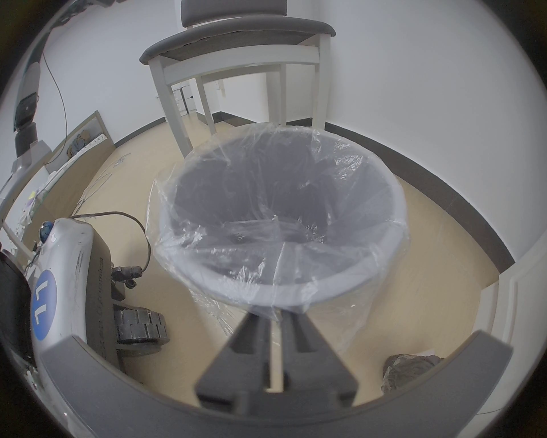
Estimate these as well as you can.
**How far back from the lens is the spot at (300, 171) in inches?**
8.7

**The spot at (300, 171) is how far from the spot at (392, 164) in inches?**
22.5

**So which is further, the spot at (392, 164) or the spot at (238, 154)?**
spot at (392, 164)

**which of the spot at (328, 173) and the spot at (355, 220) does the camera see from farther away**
spot at (328, 173)

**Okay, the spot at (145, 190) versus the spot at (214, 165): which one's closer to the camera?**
spot at (214, 165)

